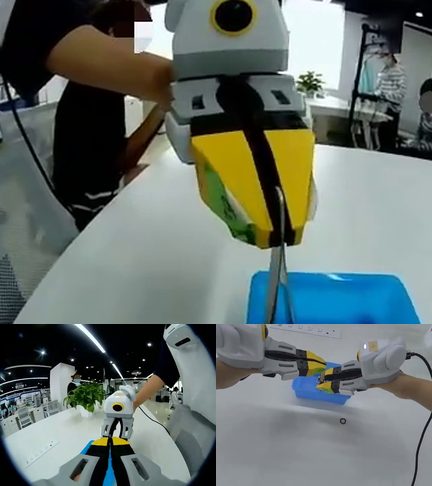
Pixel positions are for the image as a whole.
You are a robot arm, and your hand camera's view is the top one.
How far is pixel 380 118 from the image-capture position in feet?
6.16

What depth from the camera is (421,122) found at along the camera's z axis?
159.9 centimetres

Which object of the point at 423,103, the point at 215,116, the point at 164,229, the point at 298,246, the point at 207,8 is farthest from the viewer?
the point at 423,103

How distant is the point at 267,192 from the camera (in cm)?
8.4

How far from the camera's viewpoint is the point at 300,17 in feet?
11.97

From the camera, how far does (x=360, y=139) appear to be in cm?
211.5

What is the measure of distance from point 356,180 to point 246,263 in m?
0.34

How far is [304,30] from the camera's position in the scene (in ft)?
12.15

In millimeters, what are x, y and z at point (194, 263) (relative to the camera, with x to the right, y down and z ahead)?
(-27, 109, 264)

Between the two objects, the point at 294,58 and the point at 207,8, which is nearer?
the point at 207,8

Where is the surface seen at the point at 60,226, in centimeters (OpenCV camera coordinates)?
(-23.1, 7.6, 31.5)

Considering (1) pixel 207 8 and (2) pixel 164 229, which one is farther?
(2) pixel 164 229

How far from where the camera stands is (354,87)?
164.0cm

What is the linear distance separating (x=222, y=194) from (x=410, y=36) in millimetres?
4959

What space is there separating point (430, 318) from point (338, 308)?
0.353 ft

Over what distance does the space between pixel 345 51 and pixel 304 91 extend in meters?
1.57

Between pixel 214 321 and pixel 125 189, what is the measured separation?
13.32 inches

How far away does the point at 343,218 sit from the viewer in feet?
1.10

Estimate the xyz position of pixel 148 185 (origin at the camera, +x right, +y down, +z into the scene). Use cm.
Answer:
(-13.1, 4.0, 47.8)

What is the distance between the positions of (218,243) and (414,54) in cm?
478.8

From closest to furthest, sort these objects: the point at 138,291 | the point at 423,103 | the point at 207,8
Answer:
the point at 207,8 < the point at 138,291 < the point at 423,103

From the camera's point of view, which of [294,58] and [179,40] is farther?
[294,58]

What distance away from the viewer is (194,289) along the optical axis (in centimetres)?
22.7
